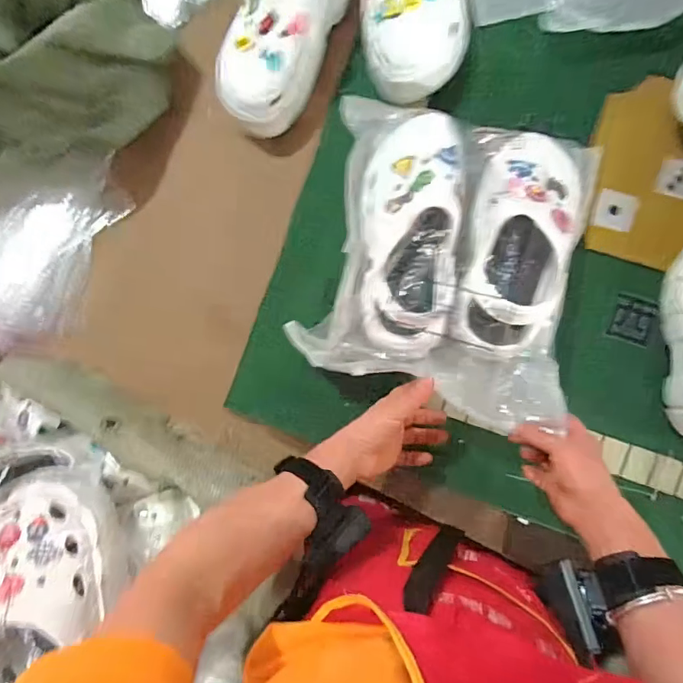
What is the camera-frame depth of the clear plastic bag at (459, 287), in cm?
51.6
